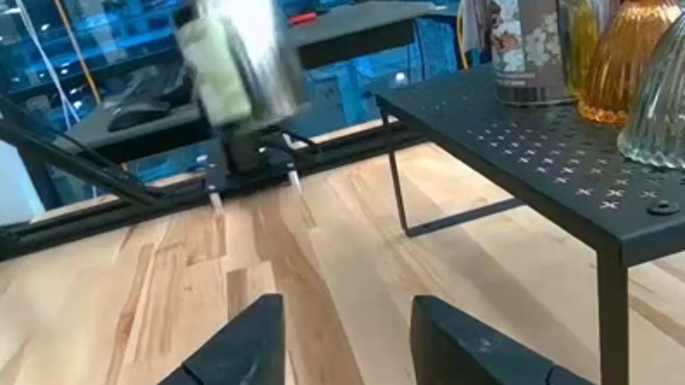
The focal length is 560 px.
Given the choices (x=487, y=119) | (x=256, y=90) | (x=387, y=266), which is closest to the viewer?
(x=487, y=119)

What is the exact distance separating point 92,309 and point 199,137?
0.56 m

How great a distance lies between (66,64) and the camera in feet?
10.51

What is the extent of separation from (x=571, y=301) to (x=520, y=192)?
16.6 cm

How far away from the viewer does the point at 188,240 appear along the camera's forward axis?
625 mm

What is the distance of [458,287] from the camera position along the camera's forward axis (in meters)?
0.43

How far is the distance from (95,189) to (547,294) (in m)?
0.62

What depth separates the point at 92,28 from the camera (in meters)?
3.15

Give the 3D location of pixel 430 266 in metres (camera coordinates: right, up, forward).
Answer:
(0.071, -0.061, 0.463)

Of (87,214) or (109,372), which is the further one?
(87,214)

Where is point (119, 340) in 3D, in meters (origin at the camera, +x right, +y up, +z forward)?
(-0.189, -0.126, 0.457)

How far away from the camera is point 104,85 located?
3.26 meters

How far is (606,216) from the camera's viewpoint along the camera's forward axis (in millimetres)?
205

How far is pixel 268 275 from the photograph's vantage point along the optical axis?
51.1 cm

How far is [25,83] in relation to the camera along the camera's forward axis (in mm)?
3212

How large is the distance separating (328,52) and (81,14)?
2567 mm

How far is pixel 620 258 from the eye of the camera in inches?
7.52

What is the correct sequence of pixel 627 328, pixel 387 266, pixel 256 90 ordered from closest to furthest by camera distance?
pixel 627 328 < pixel 256 90 < pixel 387 266

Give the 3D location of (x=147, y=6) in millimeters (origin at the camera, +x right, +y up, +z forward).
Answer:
(-1107, 1054, 3151)

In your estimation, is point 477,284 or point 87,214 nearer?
point 477,284

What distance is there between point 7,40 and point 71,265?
310.7cm

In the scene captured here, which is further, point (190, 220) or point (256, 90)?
point (190, 220)

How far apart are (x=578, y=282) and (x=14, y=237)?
26.99 inches
